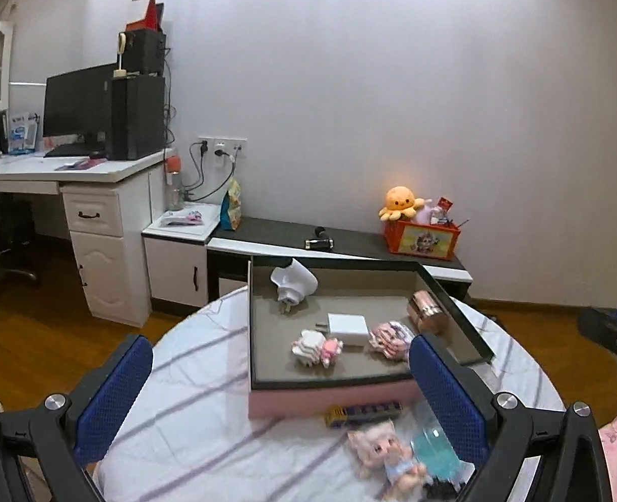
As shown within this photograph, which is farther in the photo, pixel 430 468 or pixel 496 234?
pixel 496 234

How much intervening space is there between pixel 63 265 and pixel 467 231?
2452 millimetres

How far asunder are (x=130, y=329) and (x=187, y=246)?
0.505 metres

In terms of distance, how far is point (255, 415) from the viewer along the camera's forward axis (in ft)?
0.887

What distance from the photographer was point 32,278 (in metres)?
1.262

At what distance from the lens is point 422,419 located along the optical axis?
0.289m

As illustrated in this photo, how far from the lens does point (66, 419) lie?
0.052m

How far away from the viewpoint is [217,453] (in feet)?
0.744

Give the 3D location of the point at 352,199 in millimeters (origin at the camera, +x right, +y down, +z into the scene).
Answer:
(218, -255, 1517)

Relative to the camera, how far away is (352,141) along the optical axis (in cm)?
139.5

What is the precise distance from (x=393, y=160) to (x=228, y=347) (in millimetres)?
1312

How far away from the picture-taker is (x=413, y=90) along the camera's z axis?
127.7cm

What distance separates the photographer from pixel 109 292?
1.172 m

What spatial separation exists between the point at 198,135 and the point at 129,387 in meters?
1.517

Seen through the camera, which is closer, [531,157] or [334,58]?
[334,58]

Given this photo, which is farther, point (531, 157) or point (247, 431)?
point (531, 157)

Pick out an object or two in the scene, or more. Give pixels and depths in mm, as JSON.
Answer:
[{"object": "doll", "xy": [384, 453], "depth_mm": 224}, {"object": "tray", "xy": [331, 383], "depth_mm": 264}, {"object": "white charger", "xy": [349, 328], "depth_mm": 379}, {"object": "counter", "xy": [195, 418], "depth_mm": 255}]

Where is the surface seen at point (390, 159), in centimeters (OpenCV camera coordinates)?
(40.5, -43.7, 142.8)
